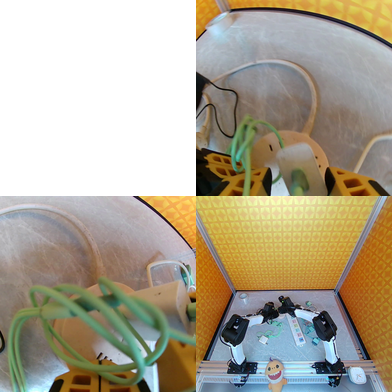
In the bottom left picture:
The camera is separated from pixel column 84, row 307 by 0.06 meters.
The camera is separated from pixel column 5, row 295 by 0.09 meters.
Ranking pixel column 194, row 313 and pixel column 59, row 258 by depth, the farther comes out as pixel column 59, row 258.
